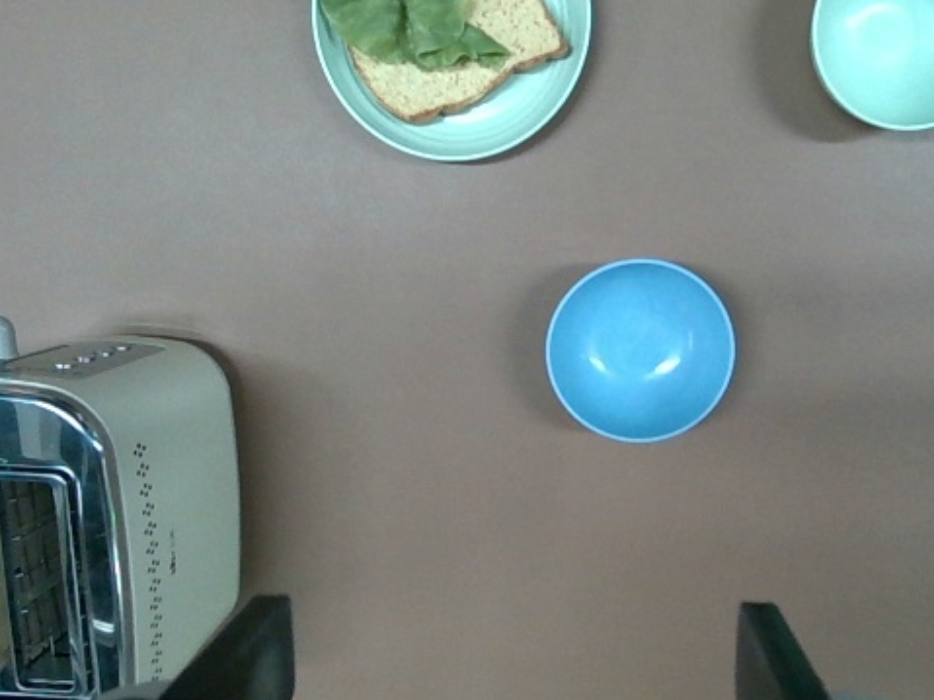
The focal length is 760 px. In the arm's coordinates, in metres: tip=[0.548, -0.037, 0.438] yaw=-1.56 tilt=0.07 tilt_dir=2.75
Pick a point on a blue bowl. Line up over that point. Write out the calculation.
Blue bowl: pixel (642, 338)
Spot straight below the gripper: (565, 354)
Offset right in the picture ≈ 0.059 m
Offset up in the picture ≈ 0.009 m
Picture right, in the arm's axes = (cos(yaw), sin(yaw)) = (cos(-1.56), sin(-1.56)) = (0.011, -1.000)
Picture up, in the arm's axes = (-sin(yaw), cos(yaw)) = (1.000, 0.011)
Move = offset right × picture right + offset up × picture up = 0.059 × (0.011, -1.000) + 0.009 × (1.000, 0.011) = (0.010, -0.059) m
New position = tip + move = (0.548, -0.037) + (0.010, -0.059) = (0.558, -0.096) m
Length of the move = √(0.010² + (-0.059)²) = 0.060 m
Lined up before the move (within 0.02 m)? 0.060 ≥ 0.02, so no
